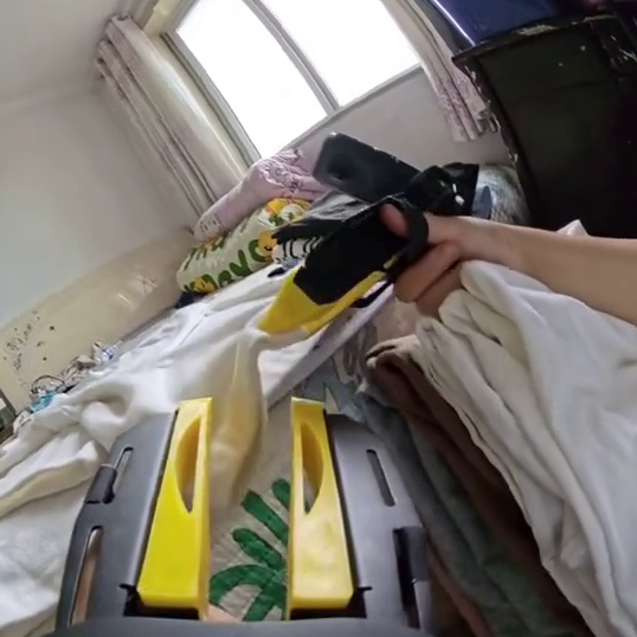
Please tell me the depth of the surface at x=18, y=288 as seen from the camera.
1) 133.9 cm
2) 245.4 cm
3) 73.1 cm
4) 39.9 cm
2)
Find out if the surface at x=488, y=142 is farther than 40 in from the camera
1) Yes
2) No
1)
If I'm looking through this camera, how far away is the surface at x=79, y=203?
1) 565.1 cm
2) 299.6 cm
2)
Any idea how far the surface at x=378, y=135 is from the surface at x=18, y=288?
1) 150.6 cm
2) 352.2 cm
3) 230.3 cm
2)
